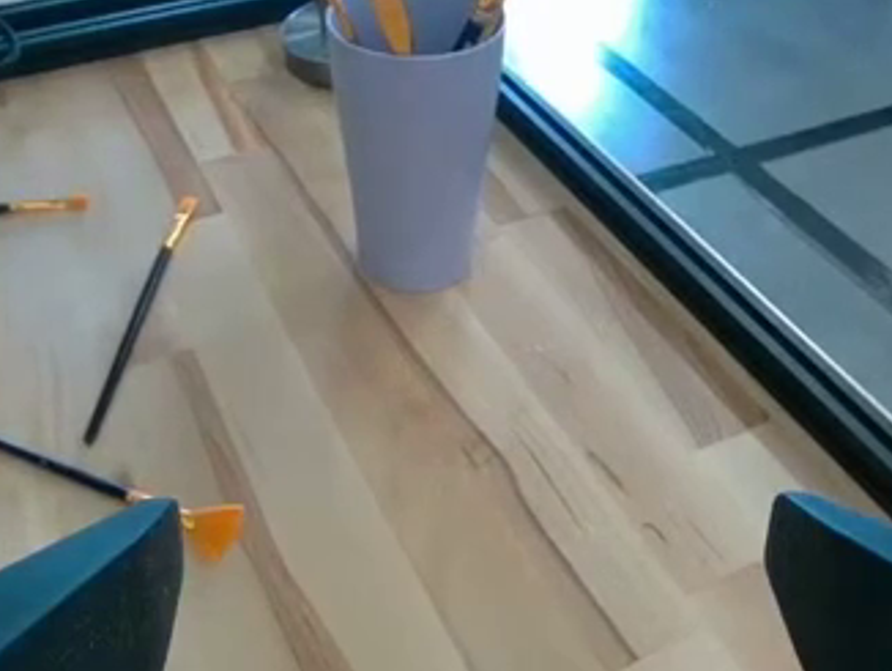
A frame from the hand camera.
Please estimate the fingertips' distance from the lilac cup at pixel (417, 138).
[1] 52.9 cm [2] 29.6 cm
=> [2] 29.6 cm
